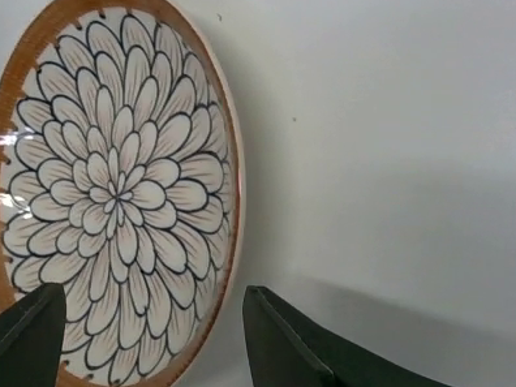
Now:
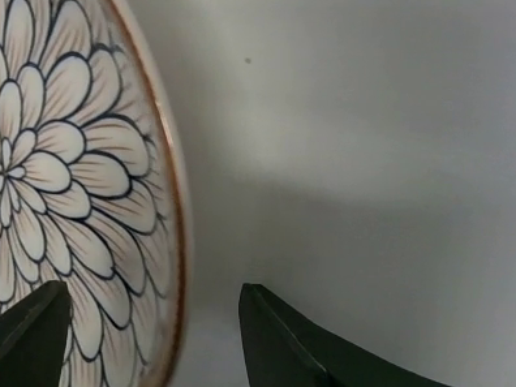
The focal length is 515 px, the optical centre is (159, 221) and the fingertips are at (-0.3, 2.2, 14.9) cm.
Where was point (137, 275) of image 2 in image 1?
[203, 265]
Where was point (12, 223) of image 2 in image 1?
[114, 235]
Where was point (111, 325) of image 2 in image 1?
[178, 307]
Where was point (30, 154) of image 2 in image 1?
[139, 182]
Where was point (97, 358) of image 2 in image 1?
[163, 335]
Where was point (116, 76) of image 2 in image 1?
[208, 124]
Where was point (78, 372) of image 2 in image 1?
[146, 347]
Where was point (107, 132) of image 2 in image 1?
[196, 164]
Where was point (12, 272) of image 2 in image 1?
[106, 275]
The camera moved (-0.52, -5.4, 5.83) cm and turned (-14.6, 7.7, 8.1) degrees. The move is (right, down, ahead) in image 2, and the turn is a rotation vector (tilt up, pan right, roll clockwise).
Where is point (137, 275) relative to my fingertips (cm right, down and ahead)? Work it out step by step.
In image 1: (203, 265)
Lens distortion: small
Without the rotation = (203, 265) rotated by (14.6, -7.7, -8.1) degrees = (130, 131)
Disparity in y = 131 - 275 = -144 px
Pixels from centre = 131 - 221 = -90 px
Depth = (focal length * move down - pixels from centre * move ahead) / disparity = (515 * (-5.4) - (-90) * 5.83) / (-144) = (-2781 - (-524.7)) / (-144) = -2256.3 / (-144) = 15.7 cm
Right of the camera = (x - centre x) * depth / focal length = (137 - 159) * 15.7 / 515 = -0.7 cm
Down from the camera = (y - centre y) * depth / focal length = (275 - 221) * 15.7 / 515 = 1.6 cm
From the fingertips = (right, down, depth) - fingertips = (-0.7, 1.6, 15.7) - (-0.3, 2.2, 14.9) = (-0.4, -0.6, 0.8) cm
Between the fingers? maybe
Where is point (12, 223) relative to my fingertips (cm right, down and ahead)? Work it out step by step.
In image 1: (114, 235)
Lens distortion: small
Without the rotation = (114, 235) rotated by (14.6, -7.7, -8.1) degrees = (34, 113)
Disparity in y = 113 - 223 = -110 px
Pixels from centre = 113 - 221 = -108 px
Depth = (focal length * move down - pixels from centre * move ahead) / disparity = (515 * (-5.4) - (-108) * 5.83) / (-110) = (-2781 - (-629.64)) / (-110) = -2151.36 / (-110) = 19.6 cm
Right of the camera = (x - centre x) * depth / focal length = (12 - 159) * 19.6 / 515 = -5.6 cm
Down from the camera = (y - centre y) * depth / focal length = (223 - 221) * 19.6 / 515 = 0.1 cm
From the fingertips = (right, down, depth) - fingertips = (-5.6, 0.1, 19.6) - (-0.3, 2.2, 14.9) = (-5.3, -2.1, 4.7) cm
Between the fingers? no
